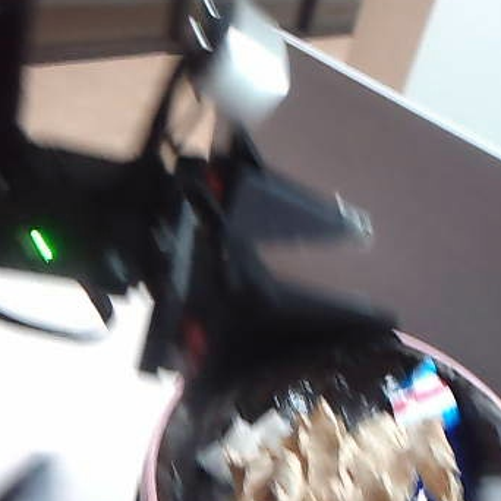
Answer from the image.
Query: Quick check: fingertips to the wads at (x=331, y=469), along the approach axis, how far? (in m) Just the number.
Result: 0.176
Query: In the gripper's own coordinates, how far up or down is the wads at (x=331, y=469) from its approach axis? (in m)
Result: down by 0.230
